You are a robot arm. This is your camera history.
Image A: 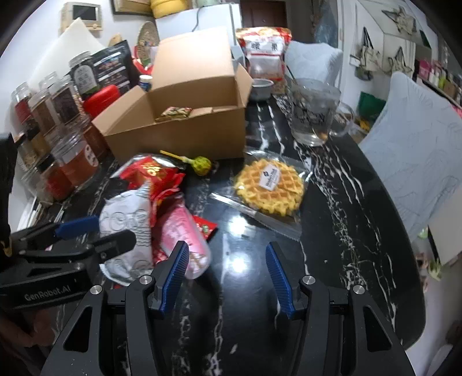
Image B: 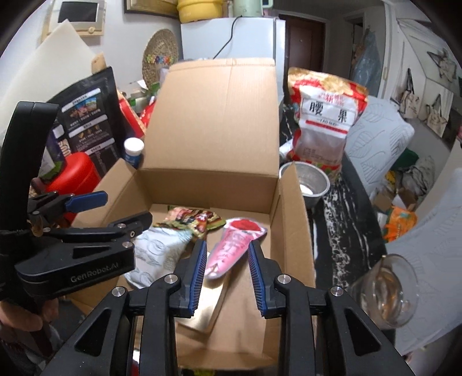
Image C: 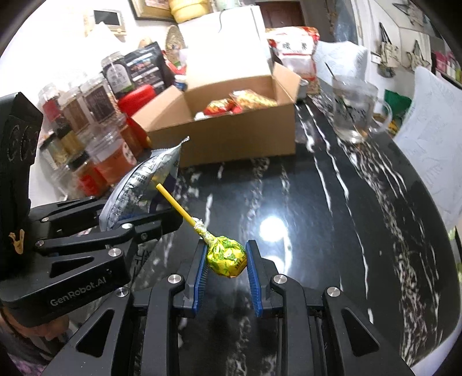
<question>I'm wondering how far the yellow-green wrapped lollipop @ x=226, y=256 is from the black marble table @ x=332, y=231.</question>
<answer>5.2in</answer>
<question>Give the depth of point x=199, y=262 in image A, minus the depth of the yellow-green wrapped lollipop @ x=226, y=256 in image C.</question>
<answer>1.0in</answer>
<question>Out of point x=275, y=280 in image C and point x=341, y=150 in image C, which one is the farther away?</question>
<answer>point x=341, y=150 in image C</answer>
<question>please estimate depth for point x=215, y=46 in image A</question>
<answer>14.7in</answer>
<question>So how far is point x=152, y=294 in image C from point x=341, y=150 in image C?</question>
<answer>12.5in</answer>
